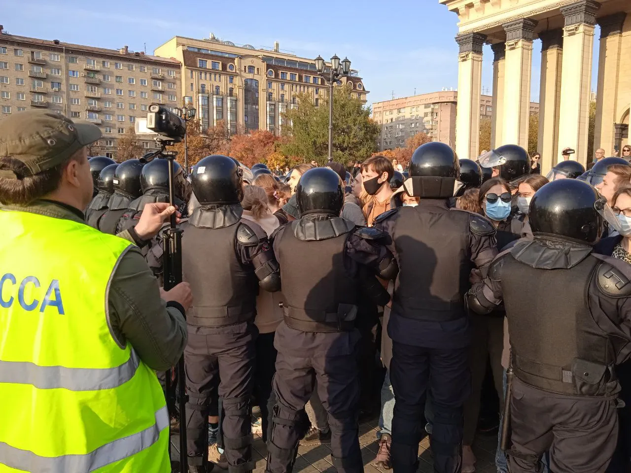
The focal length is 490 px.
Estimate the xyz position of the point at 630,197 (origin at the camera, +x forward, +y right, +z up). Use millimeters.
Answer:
(3246, 2088, 256)

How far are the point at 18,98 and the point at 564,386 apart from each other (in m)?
84.7

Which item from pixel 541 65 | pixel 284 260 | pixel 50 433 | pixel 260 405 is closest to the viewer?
pixel 50 433

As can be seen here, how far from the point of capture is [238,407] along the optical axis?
3521 millimetres

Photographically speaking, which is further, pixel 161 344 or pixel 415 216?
pixel 415 216

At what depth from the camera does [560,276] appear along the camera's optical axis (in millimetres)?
2551

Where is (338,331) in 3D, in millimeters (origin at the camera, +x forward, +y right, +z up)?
(3344, 160, -651)

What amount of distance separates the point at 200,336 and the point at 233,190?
1.11 m

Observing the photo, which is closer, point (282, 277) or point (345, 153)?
point (282, 277)

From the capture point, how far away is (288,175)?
321 inches

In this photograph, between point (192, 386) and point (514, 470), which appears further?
point (192, 386)

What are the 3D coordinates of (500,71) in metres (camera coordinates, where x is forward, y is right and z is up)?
(30.80, 11.63, 10.39)

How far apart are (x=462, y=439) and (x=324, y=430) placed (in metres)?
1.22

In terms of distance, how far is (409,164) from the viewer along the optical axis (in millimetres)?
3652

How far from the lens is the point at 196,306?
3.59 metres

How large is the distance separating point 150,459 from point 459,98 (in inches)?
1213

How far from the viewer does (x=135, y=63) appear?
79.4m

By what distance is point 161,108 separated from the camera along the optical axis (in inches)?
103

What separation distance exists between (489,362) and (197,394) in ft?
7.70

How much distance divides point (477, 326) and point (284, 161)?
3485 cm

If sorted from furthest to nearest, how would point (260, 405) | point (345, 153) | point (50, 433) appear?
point (345, 153), point (260, 405), point (50, 433)

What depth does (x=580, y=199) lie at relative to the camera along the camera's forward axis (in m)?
2.61

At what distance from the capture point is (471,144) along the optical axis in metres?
29.4
